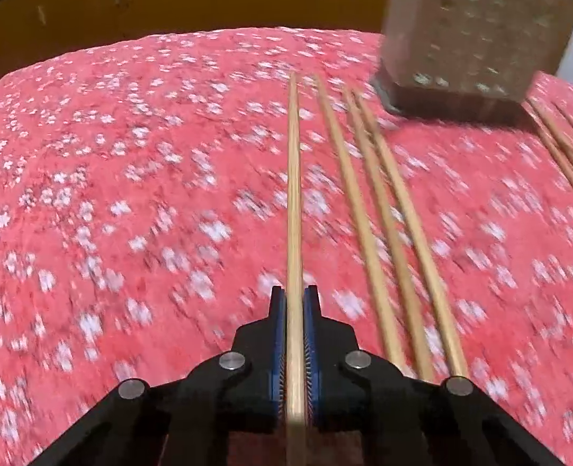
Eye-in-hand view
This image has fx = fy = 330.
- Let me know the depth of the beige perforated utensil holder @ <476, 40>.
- 16.0 cm
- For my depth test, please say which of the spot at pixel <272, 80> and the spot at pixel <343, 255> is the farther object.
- the spot at pixel <272, 80>
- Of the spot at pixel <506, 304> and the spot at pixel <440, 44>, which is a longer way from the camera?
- the spot at pixel <440, 44>
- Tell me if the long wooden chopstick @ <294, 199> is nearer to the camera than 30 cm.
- yes
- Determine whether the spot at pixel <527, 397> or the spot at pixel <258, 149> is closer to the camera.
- the spot at pixel <527, 397>
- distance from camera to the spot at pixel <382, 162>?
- 18.2 cm
